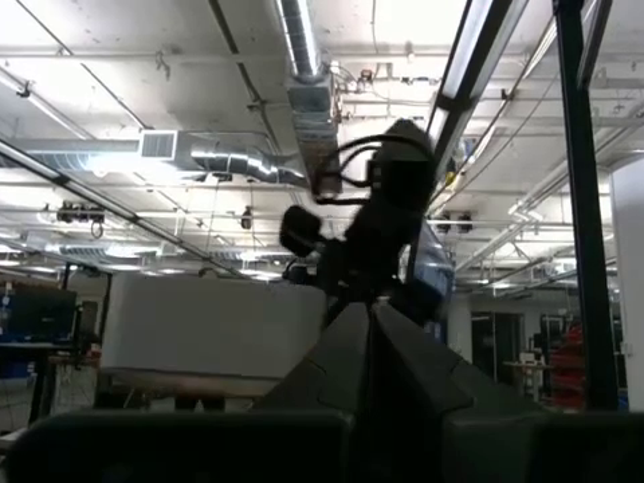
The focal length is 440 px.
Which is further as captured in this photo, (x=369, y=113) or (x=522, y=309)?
(x=522, y=309)

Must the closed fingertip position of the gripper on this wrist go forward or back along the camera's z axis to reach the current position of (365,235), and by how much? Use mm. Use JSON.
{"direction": "forward", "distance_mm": 308}

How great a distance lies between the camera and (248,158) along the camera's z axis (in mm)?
3424

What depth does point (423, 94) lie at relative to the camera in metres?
3.014

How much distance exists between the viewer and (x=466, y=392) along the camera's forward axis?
62 millimetres

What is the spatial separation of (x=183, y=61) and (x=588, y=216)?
2759 millimetres

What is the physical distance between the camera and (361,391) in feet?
0.215

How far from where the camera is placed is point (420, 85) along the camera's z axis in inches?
114.87

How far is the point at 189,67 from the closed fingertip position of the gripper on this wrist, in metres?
3.142

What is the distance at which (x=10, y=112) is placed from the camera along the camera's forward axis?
340.9cm

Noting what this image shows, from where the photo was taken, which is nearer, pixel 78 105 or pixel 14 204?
pixel 78 105

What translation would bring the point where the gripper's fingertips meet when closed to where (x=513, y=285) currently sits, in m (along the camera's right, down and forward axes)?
(2.102, 0.462, 4.631)

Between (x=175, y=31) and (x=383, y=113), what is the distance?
148.1 cm

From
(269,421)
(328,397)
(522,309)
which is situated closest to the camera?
(269,421)

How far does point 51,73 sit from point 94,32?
59.3 centimetres

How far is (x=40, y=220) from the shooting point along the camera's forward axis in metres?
5.048

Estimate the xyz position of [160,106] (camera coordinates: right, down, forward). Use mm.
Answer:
(-1211, -1011, 3284)

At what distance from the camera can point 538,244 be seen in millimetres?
4801

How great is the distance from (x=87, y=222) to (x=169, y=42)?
315.2cm

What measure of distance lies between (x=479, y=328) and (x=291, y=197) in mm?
2514

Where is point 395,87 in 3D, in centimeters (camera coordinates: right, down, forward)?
(50.0, -104.6, 295.5)

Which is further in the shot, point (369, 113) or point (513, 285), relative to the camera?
point (513, 285)

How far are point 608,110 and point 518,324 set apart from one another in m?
2.437

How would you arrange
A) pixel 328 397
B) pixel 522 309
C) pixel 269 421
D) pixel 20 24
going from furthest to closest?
pixel 522 309
pixel 20 24
pixel 328 397
pixel 269 421

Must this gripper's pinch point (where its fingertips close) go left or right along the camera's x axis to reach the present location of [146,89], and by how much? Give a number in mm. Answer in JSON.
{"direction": "left", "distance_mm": 1254}

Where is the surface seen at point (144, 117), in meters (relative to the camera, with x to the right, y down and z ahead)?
(-1.388, -0.970, 3.423)

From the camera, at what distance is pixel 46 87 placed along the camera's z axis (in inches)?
122.93
